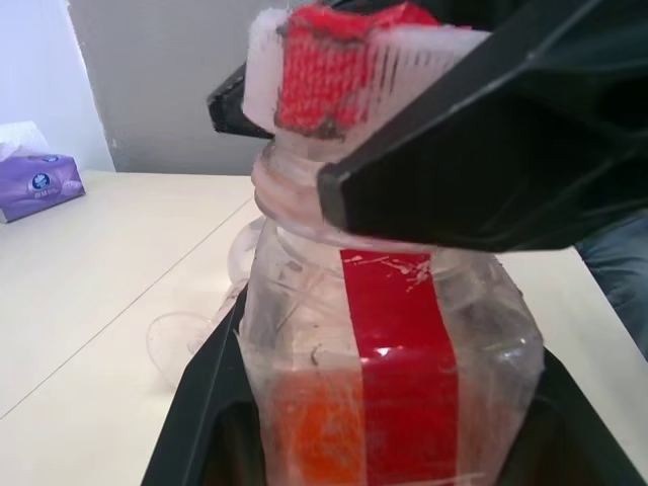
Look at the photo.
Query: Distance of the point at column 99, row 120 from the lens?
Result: Approx. 77.8 cm
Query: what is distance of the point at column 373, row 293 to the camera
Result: Approx. 5.8 cm
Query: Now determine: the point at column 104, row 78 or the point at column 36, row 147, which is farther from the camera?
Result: The point at column 104, row 78
